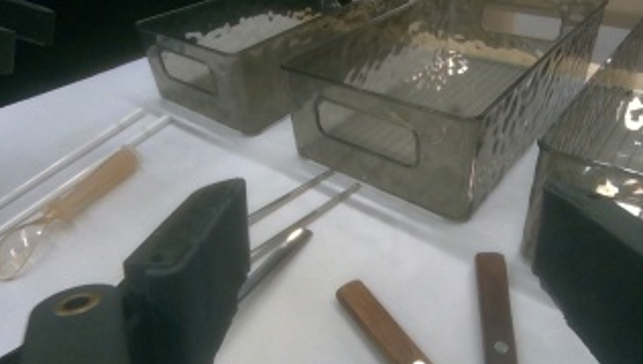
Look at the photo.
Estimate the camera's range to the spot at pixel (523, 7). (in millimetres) 422 mm.
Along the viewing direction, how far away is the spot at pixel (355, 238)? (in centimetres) 27.8 cm.
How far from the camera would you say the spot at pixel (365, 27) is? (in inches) 14.7 in.
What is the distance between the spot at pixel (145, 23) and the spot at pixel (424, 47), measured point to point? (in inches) 10.9 in.
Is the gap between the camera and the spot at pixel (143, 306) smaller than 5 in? Yes.
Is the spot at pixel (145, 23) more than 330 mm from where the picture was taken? Yes.
